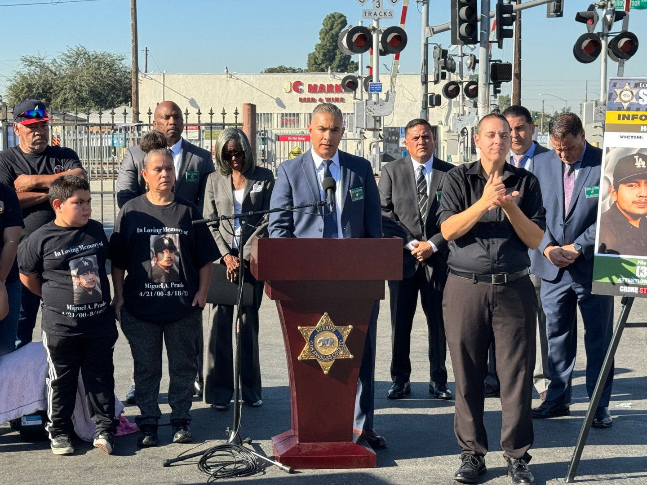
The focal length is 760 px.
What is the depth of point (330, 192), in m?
4.191
